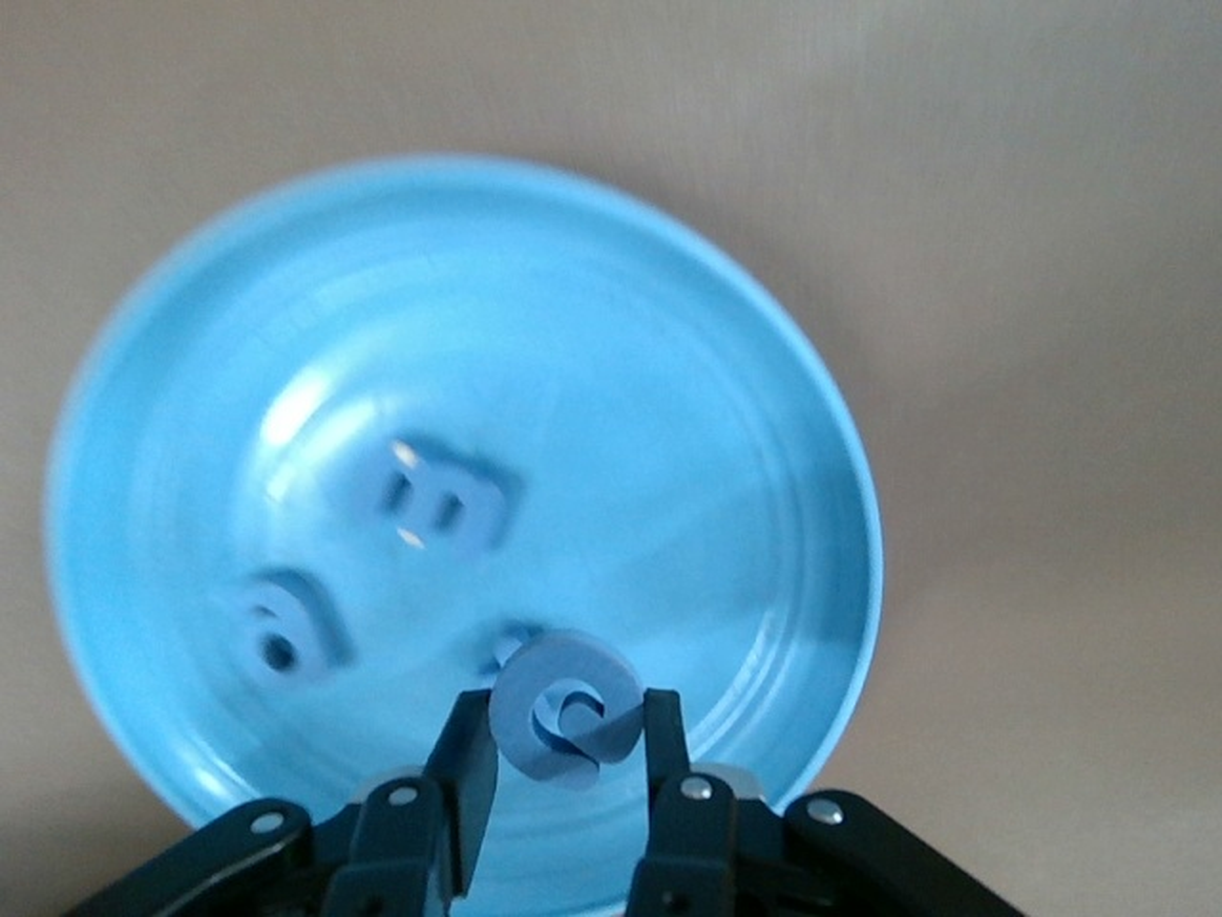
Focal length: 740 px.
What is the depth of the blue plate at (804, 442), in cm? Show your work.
Physical size ≈ 19.1 cm
Opposite edges: (49, 499), (870, 475)
Apparent size = √((870 - 49)² + (499 - 475)²) = 821 px
Depth = focal length · physical size / apparent size = 740 · 19.1 / 821 = 17.2 cm
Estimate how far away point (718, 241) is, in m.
0.18
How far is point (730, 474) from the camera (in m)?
0.19
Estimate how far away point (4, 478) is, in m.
0.20
